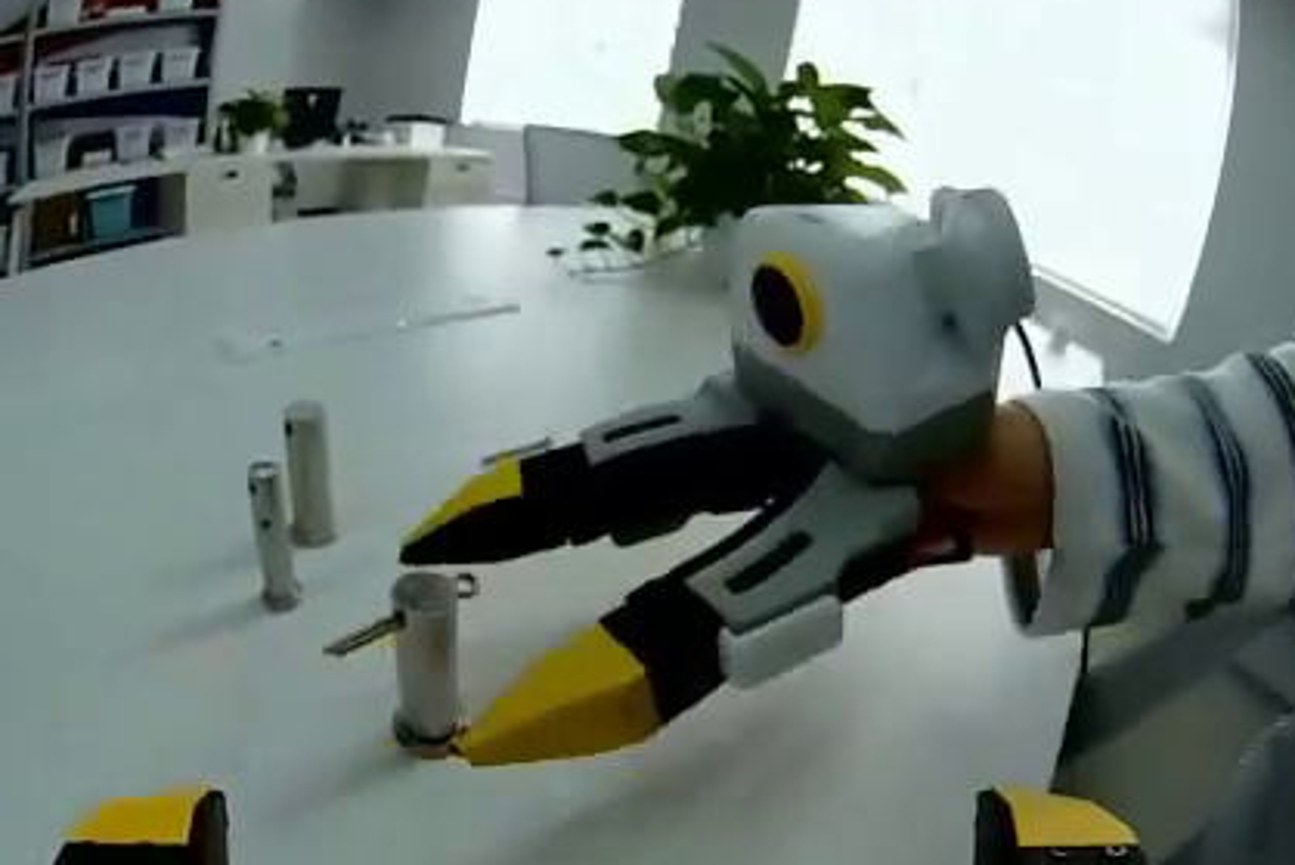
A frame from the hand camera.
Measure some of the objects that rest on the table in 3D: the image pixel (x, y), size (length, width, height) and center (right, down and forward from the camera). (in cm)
silver metal cylinder: [429, 720]; [2.2, 1.9, 6.4]; [-6.8, 7.6, 18.4] cm

